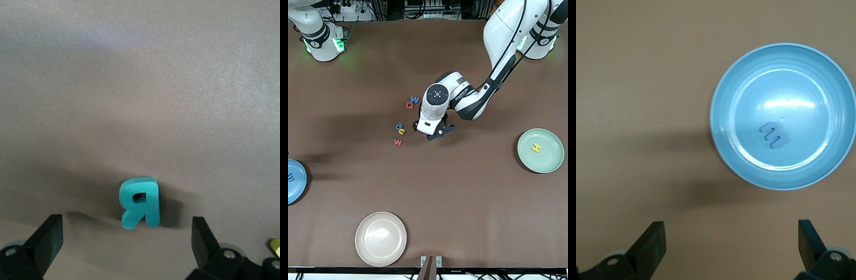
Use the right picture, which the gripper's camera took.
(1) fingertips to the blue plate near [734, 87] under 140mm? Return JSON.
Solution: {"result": false}
